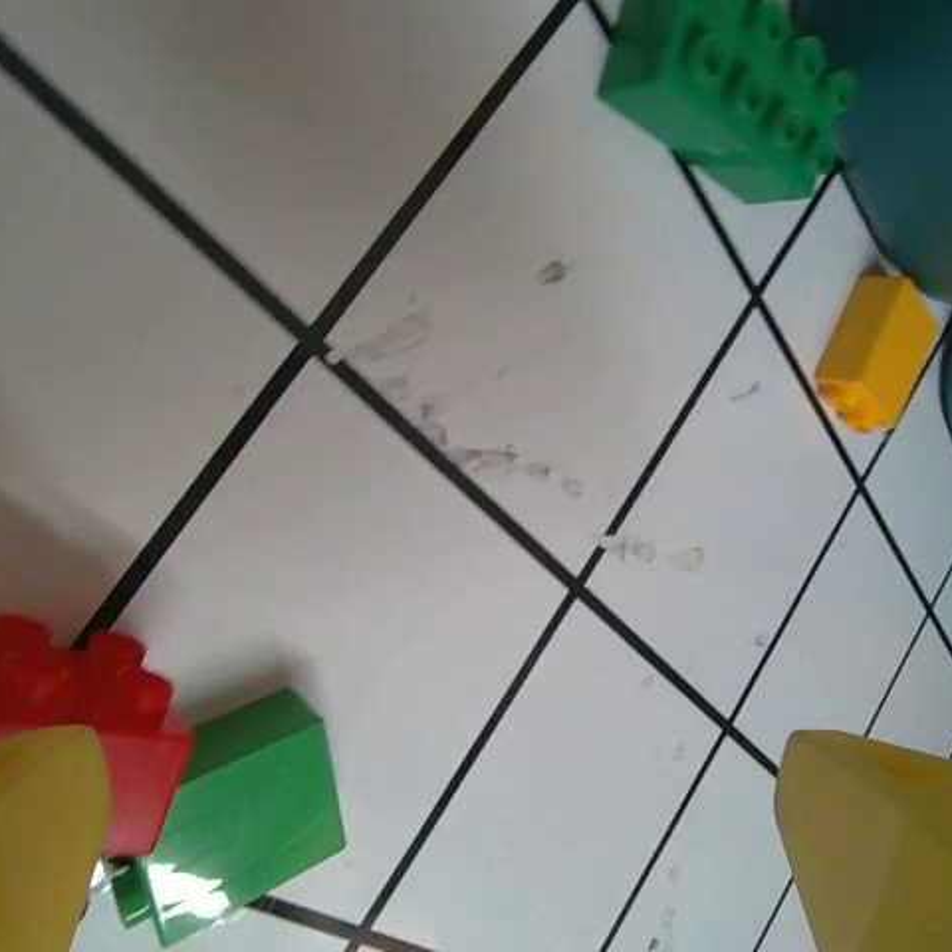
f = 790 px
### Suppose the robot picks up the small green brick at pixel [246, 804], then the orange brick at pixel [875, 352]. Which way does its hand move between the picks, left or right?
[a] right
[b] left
[a]

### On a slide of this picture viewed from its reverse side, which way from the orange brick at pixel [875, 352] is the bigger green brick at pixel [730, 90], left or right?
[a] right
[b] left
[a]

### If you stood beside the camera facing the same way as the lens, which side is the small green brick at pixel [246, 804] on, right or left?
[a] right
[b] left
[b]

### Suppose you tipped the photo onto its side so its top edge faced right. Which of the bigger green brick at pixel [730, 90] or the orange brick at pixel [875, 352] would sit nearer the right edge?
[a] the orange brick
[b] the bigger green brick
[b]

